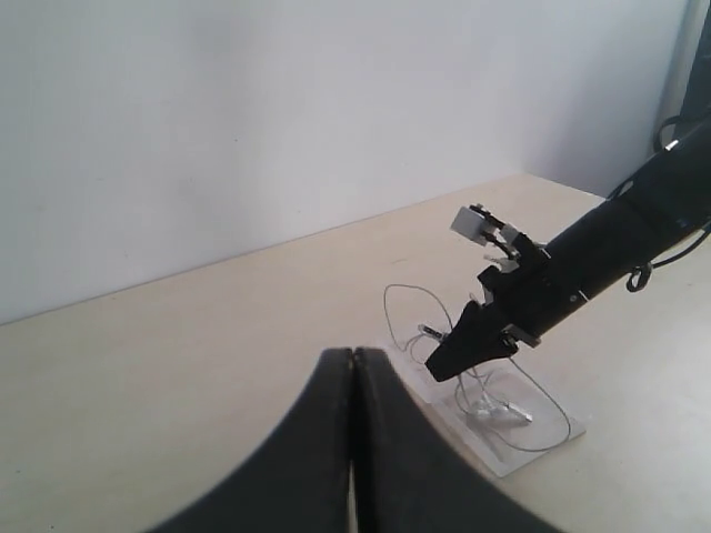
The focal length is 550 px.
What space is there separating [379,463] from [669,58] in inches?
58.07

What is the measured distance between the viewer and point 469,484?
0.069 metres

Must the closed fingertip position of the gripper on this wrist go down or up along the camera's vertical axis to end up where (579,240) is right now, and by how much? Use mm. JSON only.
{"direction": "up", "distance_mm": 33}

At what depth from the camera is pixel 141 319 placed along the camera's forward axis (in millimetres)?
625

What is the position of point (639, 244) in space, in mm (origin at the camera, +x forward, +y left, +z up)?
(388, -201, -2)

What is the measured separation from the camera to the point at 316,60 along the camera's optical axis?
0.713 metres

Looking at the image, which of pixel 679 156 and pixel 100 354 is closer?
pixel 679 156

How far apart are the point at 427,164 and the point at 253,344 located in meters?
0.480

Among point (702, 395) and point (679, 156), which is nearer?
point (679, 156)

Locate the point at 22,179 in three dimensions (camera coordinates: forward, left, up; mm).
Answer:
(568, 340, 64)

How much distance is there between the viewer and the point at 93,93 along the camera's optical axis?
0.574 metres

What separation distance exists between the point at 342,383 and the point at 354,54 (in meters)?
0.706

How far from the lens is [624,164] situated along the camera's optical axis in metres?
1.353

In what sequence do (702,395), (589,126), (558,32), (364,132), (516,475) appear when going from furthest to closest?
(589,126), (558,32), (364,132), (702,395), (516,475)

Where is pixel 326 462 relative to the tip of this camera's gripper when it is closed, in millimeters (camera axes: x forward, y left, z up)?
(-46, 5, 2)

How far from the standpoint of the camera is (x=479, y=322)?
43.4 centimetres

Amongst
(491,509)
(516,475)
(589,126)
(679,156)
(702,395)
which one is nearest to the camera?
(491,509)

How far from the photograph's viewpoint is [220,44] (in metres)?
0.630

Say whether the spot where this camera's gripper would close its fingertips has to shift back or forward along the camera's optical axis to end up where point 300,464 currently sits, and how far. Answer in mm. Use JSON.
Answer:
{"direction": "back", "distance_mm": 47}

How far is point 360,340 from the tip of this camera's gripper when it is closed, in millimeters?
482

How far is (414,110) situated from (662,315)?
17.65 inches

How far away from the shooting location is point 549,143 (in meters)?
1.124

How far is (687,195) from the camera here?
37.3 centimetres

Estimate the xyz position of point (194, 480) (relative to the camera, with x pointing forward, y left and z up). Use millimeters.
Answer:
(429, 123, -186)

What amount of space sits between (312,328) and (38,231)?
12.40 inches

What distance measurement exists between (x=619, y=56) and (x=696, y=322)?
711mm

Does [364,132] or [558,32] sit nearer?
[364,132]
